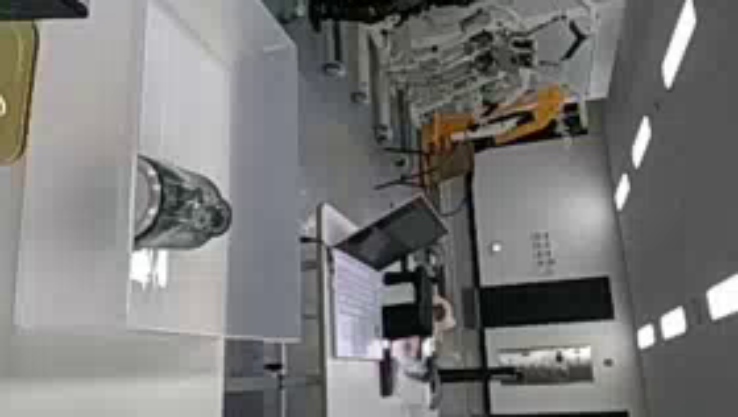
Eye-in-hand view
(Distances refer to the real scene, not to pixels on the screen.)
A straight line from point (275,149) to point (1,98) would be 335 mm long.
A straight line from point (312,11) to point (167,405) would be 3084 mm long.
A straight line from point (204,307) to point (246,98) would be 245 mm long.
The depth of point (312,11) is 3296 mm.
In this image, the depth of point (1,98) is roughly 315 mm.
